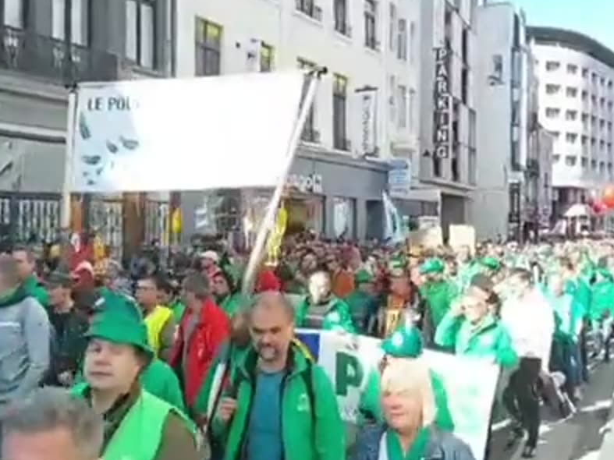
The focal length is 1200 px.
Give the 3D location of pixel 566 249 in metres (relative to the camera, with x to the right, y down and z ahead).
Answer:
(5.13, 0.40, 23.65)

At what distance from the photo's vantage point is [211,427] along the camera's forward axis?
18.2 feet

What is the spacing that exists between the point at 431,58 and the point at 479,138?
71.6 ft

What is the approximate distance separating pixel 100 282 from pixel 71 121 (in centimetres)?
191

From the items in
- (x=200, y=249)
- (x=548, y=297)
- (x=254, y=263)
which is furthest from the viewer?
(x=200, y=249)

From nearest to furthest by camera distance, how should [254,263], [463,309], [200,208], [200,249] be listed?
1. [254,263]
2. [463,309]
3. [200,249]
4. [200,208]

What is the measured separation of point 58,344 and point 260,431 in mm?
4063

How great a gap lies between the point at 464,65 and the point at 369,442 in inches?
2082

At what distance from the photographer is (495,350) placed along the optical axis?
9250 millimetres

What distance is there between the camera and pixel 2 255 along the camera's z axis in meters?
7.92

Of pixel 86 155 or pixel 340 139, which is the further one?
pixel 340 139

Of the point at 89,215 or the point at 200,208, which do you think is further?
the point at 200,208

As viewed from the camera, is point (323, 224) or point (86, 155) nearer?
point (86, 155)

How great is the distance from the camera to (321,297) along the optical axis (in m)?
11.8

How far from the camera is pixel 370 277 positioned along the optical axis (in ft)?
43.0

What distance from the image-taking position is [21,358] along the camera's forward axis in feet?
23.7

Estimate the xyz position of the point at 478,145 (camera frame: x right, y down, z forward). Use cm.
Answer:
(992, -489, 6910)

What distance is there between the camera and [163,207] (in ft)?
76.6

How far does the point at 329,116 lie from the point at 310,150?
2526 millimetres

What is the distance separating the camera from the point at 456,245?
96.1 ft

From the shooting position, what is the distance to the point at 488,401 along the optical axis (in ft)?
27.8

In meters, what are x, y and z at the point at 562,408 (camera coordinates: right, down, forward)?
(2.76, 1.93, 12.94)

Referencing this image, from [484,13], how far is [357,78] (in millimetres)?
36119
